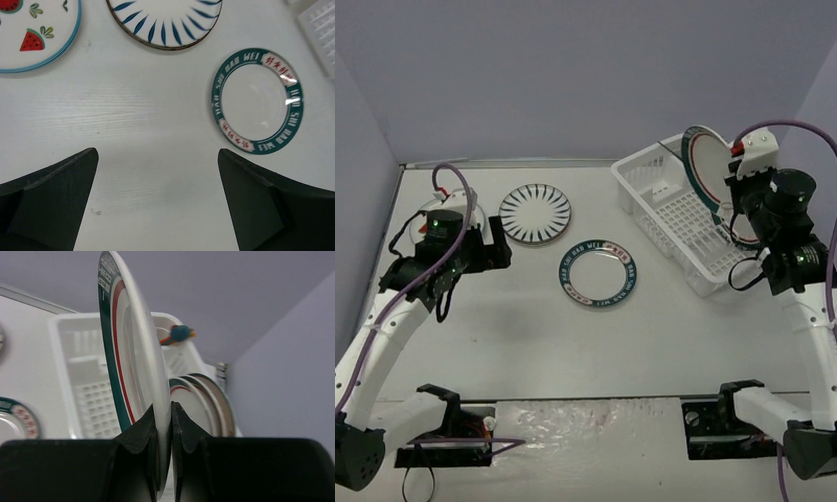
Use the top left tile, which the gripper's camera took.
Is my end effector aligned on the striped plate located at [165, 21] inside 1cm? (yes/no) No
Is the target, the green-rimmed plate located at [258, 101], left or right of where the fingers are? right
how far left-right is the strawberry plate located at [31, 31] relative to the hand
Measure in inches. 7.5 to the left
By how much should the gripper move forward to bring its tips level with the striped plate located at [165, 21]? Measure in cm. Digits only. 27.5
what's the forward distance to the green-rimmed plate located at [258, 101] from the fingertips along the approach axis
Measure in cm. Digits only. 20.9
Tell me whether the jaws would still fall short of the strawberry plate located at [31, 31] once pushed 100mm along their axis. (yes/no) Yes
